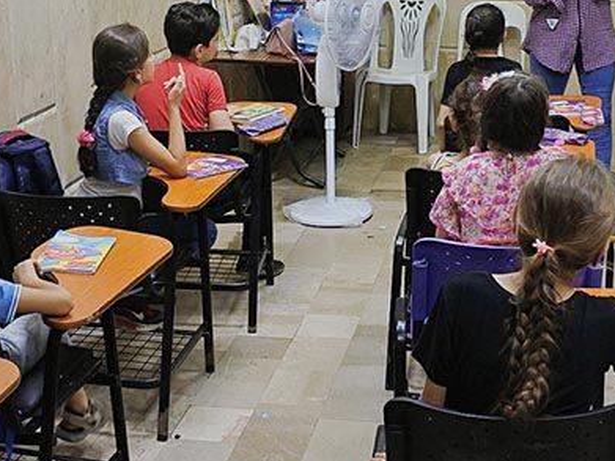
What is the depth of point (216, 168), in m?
3.865
